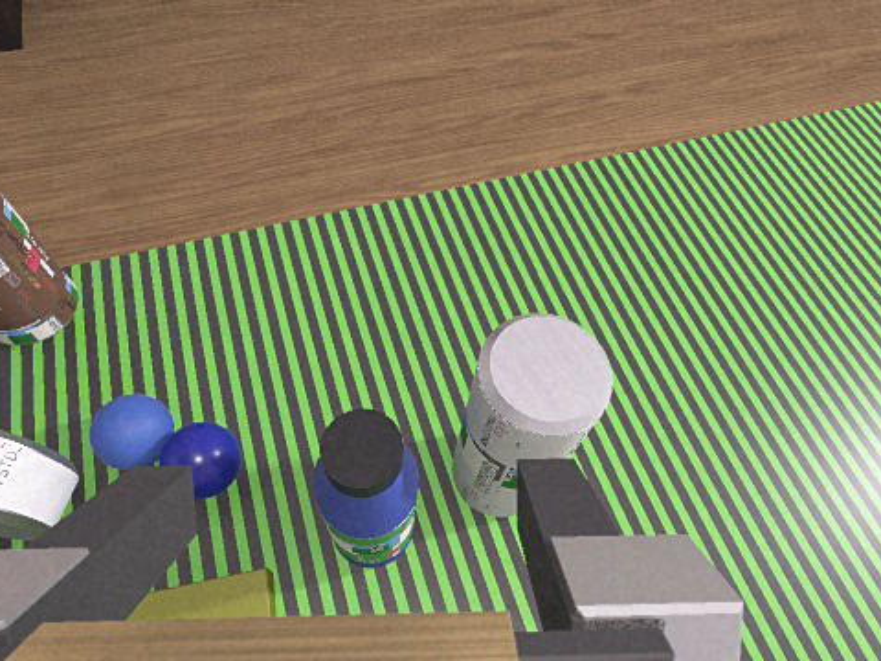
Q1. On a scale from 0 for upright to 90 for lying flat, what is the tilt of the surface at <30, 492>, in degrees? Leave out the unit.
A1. 20

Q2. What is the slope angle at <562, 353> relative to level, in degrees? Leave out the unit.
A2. 0

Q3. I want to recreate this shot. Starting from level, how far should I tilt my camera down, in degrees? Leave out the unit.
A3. 60

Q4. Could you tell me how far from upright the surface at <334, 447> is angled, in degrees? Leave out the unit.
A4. 90

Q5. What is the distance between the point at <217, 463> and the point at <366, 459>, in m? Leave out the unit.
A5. 0.124

